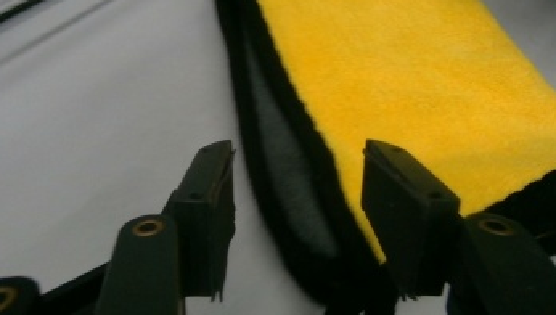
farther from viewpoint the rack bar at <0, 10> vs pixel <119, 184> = rack bar at <0, 10>
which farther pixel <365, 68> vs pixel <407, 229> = pixel <365, 68>
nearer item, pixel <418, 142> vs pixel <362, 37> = pixel <418, 142>
